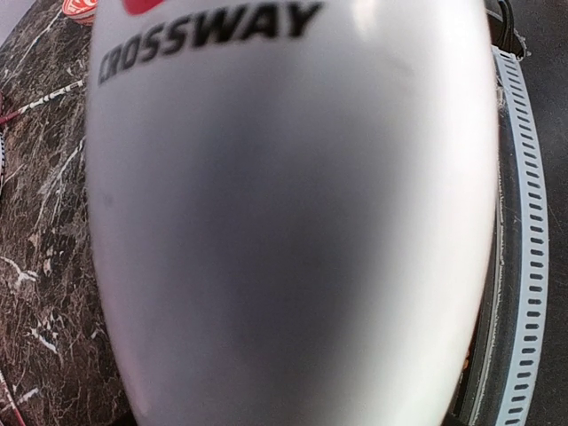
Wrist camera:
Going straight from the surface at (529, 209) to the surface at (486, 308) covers one hundred three millimetres.
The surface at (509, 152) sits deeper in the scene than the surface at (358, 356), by one hundred ninety-two millimetres.
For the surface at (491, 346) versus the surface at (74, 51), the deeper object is the surface at (74, 51).
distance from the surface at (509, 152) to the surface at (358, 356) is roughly two hundred ninety-seven millimetres
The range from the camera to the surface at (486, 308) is one hundred ninety-seven millimetres.
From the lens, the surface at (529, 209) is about two hundred thirteen millimetres away.
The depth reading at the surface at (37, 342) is two hundred eight millimetres.
